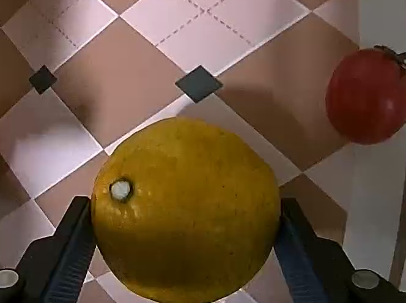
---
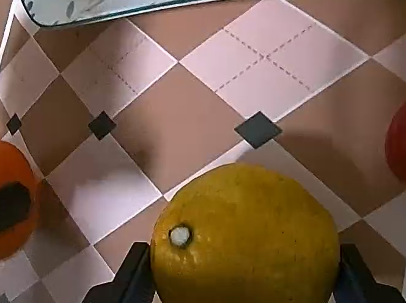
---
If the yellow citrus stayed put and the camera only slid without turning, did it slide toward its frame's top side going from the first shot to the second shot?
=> Yes
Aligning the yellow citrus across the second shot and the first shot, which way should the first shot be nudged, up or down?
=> Down
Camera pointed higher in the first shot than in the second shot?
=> No
